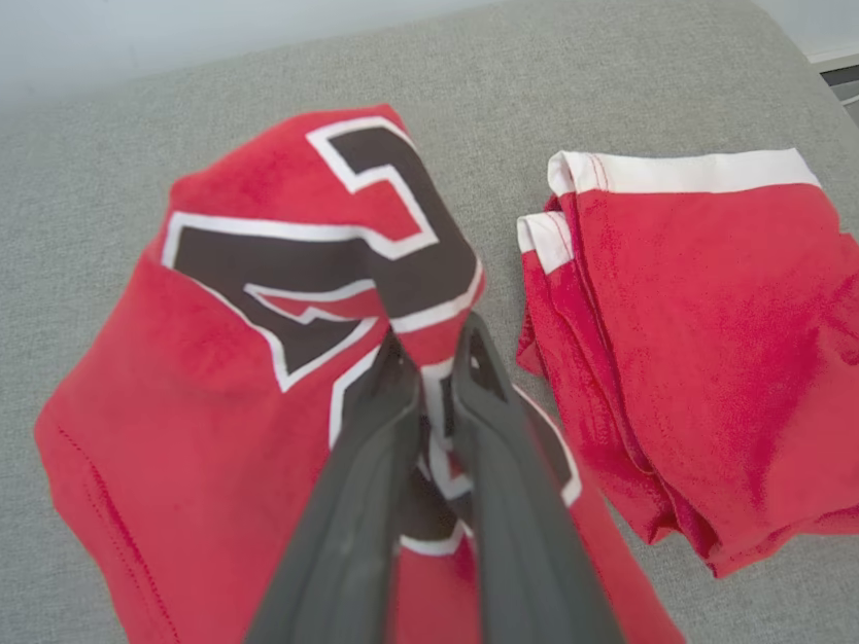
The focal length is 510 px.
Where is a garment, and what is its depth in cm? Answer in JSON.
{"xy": [713, 344], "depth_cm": 19.5}
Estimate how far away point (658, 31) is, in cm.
33.8
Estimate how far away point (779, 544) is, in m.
0.167
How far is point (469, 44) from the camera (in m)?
0.329
